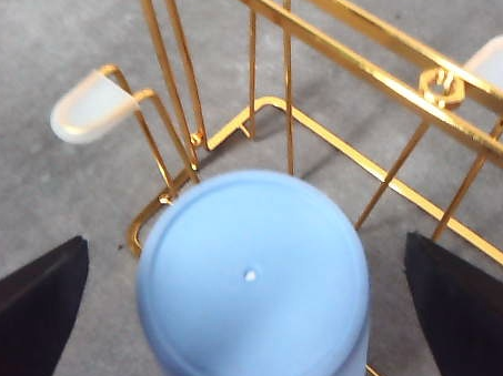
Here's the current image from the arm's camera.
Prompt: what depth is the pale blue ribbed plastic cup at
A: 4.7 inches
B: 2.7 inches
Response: A

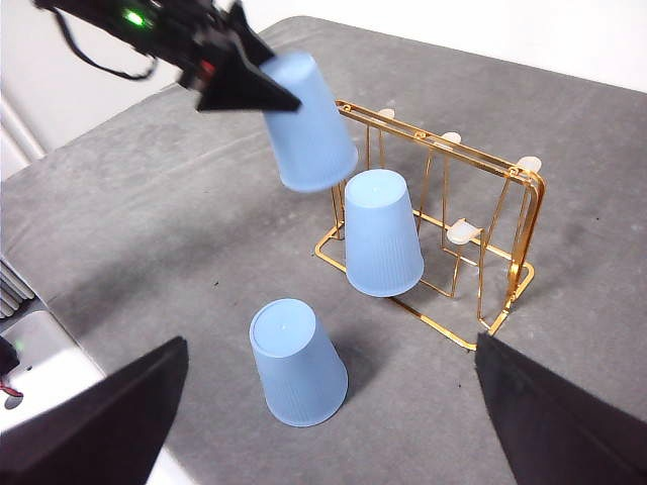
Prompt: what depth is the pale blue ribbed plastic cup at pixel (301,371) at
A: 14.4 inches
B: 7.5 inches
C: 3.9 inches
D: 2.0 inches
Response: A

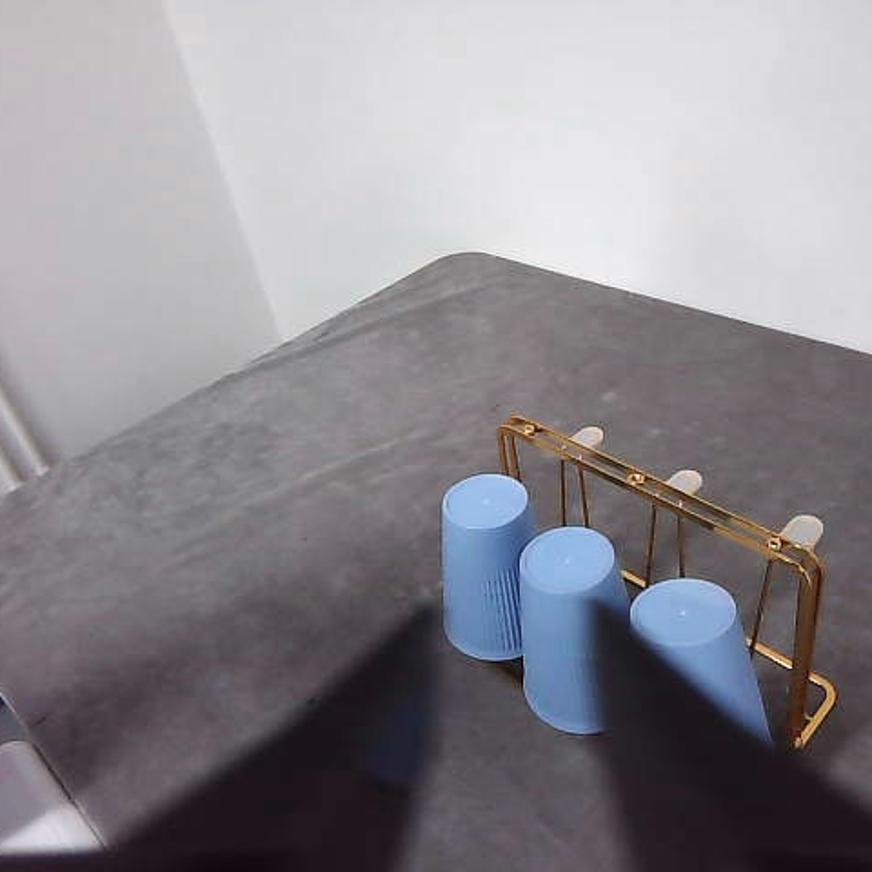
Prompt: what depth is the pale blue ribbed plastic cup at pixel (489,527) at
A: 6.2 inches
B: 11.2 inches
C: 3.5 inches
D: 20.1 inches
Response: D

